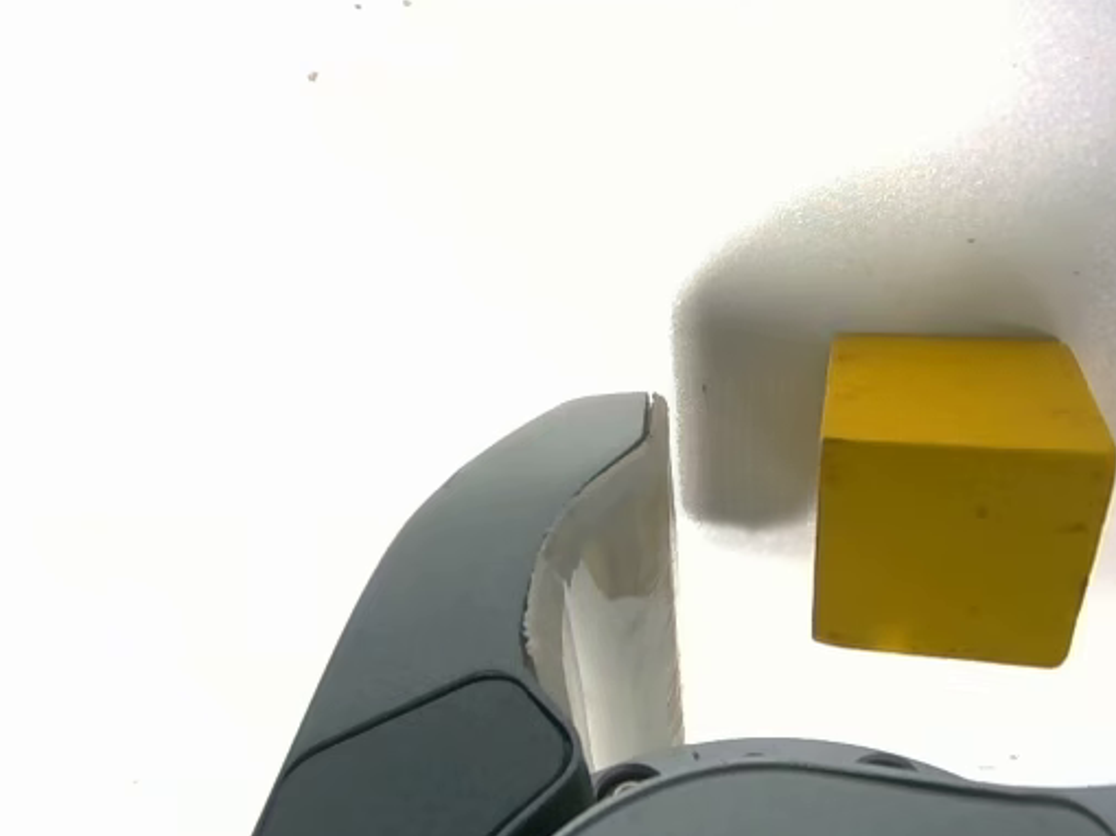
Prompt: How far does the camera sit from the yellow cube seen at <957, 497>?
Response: 4.3 inches

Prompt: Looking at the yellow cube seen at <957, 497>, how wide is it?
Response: 1.4 inches

